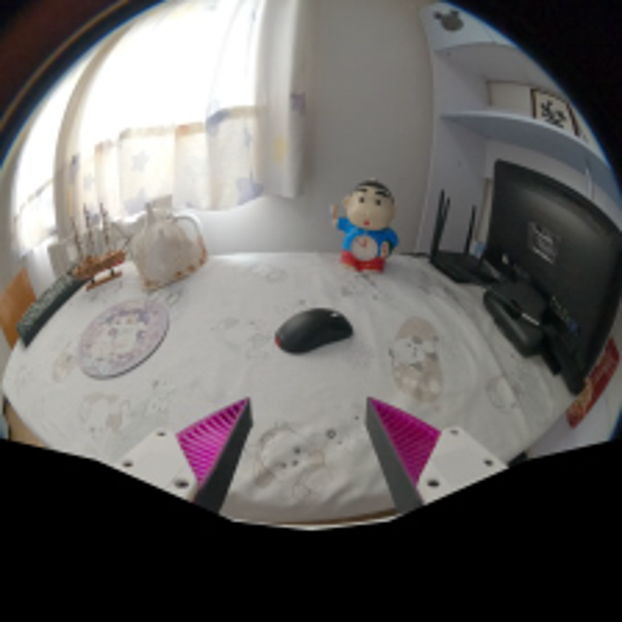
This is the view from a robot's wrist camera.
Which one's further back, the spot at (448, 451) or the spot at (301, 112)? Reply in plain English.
Given the spot at (448, 451) and the spot at (301, 112), the farther one from the lens is the spot at (301, 112).
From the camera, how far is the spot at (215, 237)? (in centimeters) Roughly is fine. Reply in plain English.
The estimated depth of the spot at (215, 237) from the camera is 85 cm.
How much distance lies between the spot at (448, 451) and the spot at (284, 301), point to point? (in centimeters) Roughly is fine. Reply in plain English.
From the spot at (448, 451) to the spot at (284, 301) it is 42 cm.
